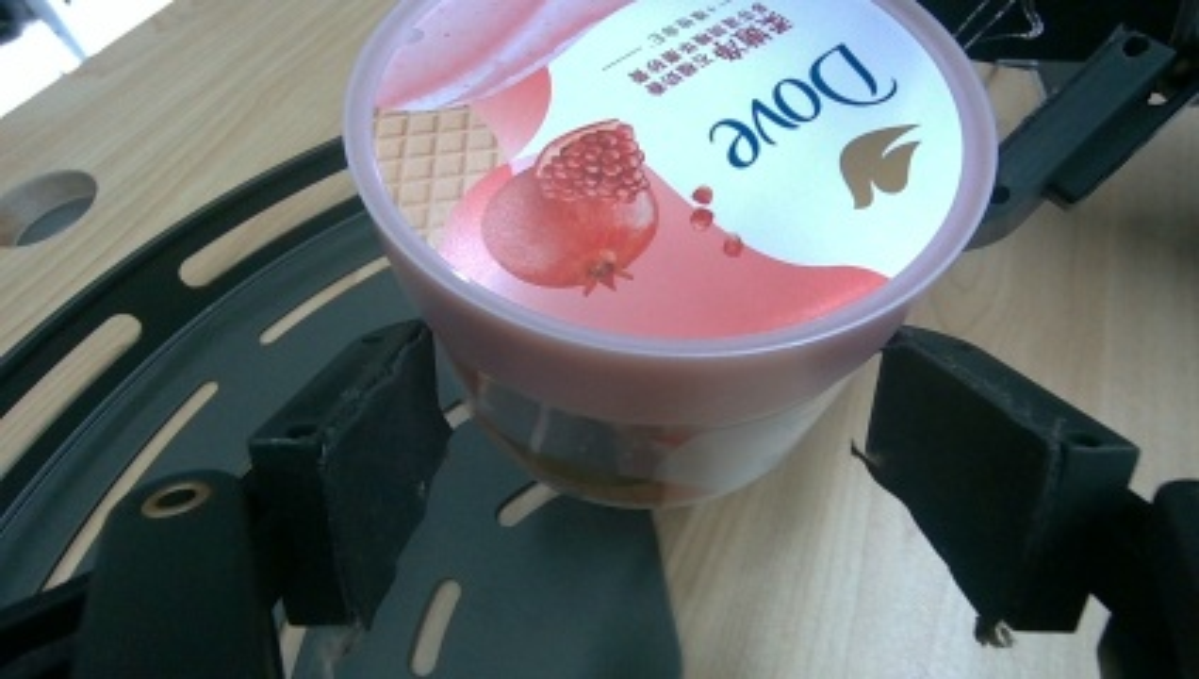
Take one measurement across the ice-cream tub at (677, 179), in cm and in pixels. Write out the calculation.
Actual size ≈ 6.6 cm
Opposite edges: (388, 253), (957, 253)
Size in the image = 957 - 388 = 569 px
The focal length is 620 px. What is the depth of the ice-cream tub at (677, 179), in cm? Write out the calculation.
Depth = focal length × actual size / size in the image = 620 × 6.6 / 569 = 7.2 cm
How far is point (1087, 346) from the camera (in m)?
0.209
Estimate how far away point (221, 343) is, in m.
0.232
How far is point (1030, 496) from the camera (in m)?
0.065
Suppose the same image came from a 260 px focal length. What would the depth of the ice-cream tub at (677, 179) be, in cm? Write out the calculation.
Depth = focal length × actual size / size in the image = 260 × 6.6 / 569 = 3.0 cm
